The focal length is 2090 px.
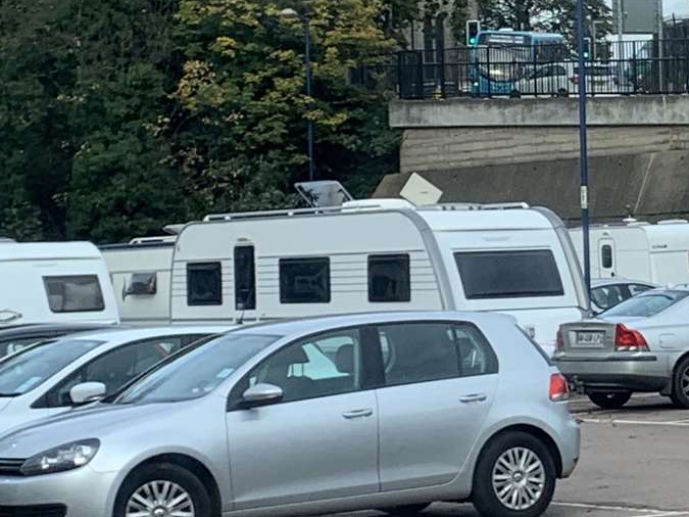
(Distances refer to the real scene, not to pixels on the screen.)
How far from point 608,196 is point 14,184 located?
17.9 meters

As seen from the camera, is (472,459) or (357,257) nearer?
(472,459)

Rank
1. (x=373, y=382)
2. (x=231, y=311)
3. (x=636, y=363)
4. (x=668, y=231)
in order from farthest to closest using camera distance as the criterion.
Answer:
(x=668, y=231)
(x=231, y=311)
(x=636, y=363)
(x=373, y=382)

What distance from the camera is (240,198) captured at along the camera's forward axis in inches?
2401

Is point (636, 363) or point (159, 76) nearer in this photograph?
point (636, 363)

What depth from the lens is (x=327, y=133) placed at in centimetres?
6256

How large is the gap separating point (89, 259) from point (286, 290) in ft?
14.6

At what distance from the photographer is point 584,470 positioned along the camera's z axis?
20.3 m

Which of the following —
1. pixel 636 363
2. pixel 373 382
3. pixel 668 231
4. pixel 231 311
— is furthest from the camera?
pixel 668 231

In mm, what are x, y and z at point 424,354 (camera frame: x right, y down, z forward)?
(599, 720, 15770)

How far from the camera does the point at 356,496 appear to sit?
15230 millimetres

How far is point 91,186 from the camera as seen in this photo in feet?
203

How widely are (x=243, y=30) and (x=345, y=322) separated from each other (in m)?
45.6

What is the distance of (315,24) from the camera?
2435 inches

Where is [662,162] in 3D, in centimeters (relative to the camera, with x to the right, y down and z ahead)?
(855, -259, 5585)

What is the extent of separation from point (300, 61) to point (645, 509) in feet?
149

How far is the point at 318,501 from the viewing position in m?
15.1

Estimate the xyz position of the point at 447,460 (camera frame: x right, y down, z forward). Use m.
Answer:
(0.77, 1.51, 15.62)

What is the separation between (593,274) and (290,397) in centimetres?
2858

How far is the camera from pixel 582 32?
41157 millimetres

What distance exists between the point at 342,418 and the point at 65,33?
157 ft

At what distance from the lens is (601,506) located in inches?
682

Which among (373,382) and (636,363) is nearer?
(373,382)
